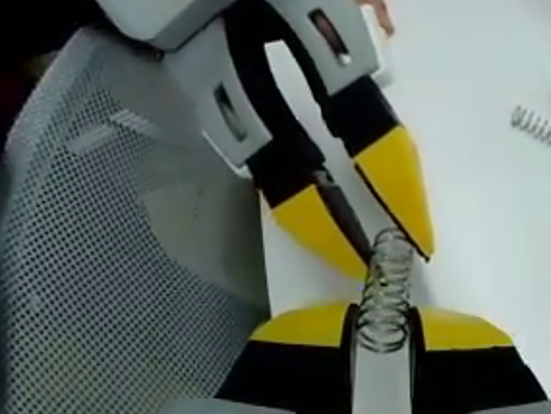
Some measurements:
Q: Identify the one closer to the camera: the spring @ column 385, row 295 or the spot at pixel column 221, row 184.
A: the spring @ column 385, row 295
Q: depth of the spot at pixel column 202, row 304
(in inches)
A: about 10.7 in
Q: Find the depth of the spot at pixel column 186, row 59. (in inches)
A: about 6.6 in
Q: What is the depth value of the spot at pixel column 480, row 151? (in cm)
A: about 26.2 cm
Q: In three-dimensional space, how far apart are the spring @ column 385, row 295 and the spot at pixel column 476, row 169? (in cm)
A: about 17.6 cm
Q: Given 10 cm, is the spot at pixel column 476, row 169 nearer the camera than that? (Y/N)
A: N
